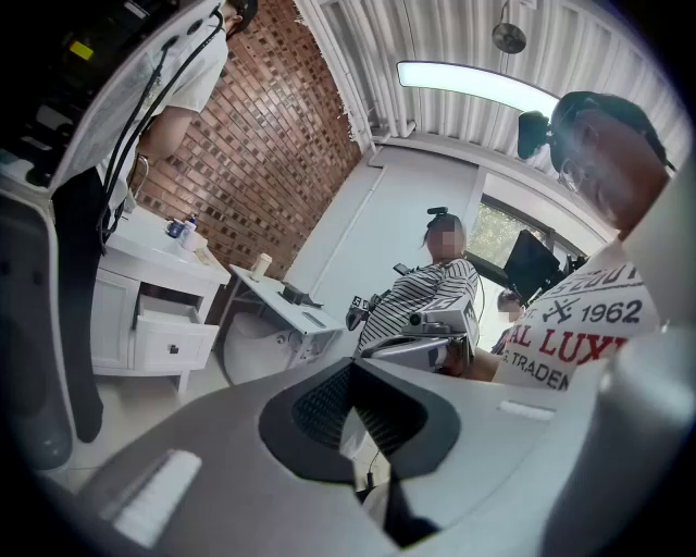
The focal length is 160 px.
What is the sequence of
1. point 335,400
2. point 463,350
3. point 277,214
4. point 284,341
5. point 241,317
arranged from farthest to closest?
point 277,214
point 241,317
point 284,341
point 463,350
point 335,400

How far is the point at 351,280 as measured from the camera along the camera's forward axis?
1467mm

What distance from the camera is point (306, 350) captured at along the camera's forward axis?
0.965 meters

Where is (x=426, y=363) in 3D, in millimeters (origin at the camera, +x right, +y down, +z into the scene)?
(85, 95, 156)

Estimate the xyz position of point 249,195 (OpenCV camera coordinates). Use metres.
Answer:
(-0.736, -0.605, 1.040)

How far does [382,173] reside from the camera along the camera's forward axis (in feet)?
5.463

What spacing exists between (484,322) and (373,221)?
4.785 ft

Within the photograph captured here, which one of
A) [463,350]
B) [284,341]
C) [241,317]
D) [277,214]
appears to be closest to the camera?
[463,350]

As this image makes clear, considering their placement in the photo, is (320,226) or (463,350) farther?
(320,226)

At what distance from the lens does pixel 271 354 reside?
0.899m

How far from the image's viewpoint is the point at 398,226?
4.789 ft

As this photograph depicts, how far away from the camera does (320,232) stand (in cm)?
172.0

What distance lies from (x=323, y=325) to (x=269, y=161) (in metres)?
1.262

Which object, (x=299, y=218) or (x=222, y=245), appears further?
(x=299, y=218)

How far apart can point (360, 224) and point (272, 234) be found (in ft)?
2.758

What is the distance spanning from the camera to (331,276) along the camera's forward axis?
1537 millimetres

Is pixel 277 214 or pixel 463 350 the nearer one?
pixel 463 350

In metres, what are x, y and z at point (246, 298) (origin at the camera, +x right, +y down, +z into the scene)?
(-0.893, 0.193, 1.293)

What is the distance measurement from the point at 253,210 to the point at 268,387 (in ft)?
4.584

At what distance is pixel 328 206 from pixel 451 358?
6.186ft

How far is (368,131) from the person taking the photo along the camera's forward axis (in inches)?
58.54

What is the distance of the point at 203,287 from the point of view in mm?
615

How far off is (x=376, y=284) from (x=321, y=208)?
1.040 meters
